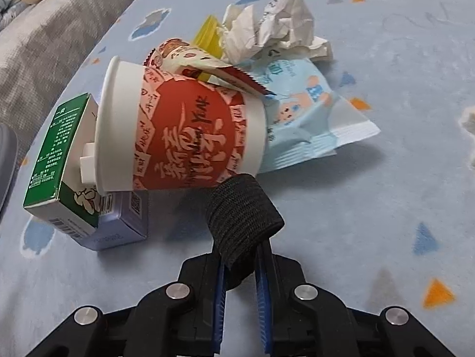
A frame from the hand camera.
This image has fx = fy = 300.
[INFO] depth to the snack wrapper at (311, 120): 14.8 cm
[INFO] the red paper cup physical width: 5.5 cm
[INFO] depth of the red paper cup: 12.7 cm
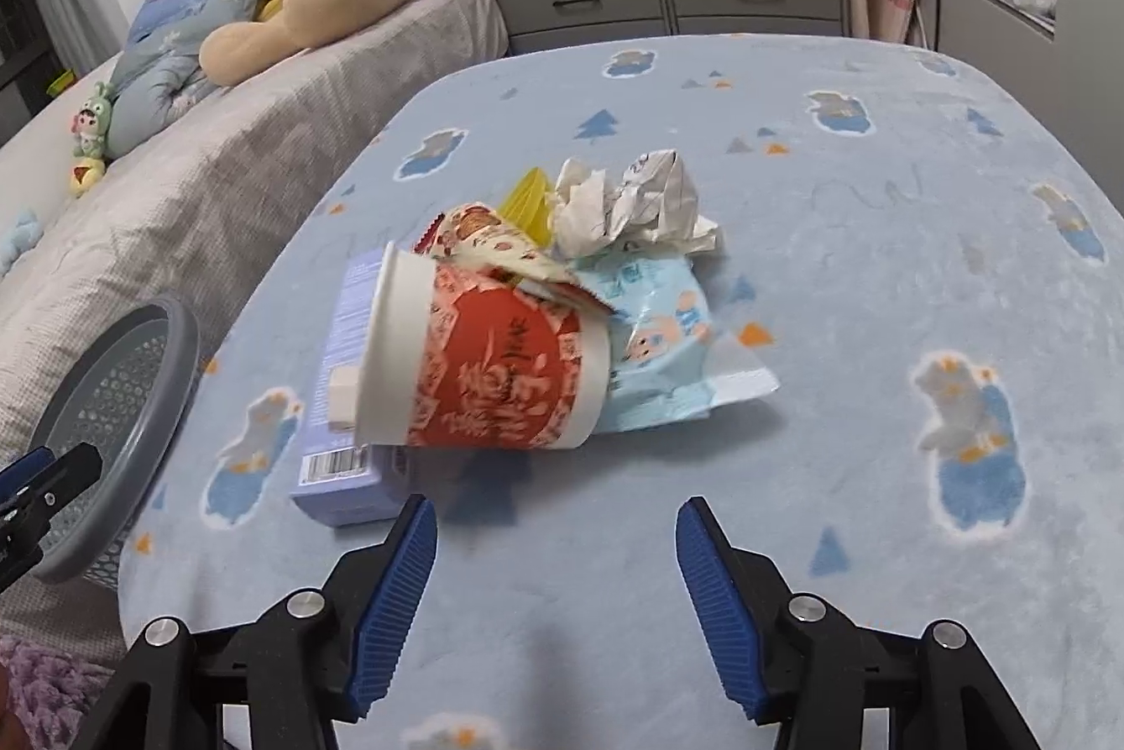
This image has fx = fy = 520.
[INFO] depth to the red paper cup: 15.4 cm
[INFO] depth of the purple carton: 18.0 cm
